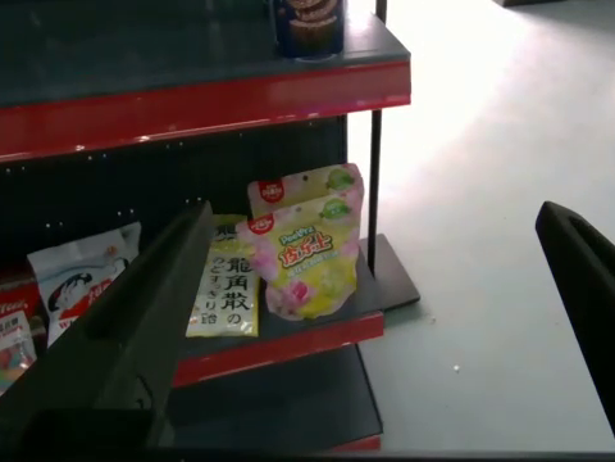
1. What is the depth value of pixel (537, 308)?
132.3 cm
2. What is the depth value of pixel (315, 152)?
80.4 cm
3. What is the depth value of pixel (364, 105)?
37.8 cm
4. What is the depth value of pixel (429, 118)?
212.9 cm
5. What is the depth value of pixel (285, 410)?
99.2 cm
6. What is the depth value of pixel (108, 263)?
72.8 cm
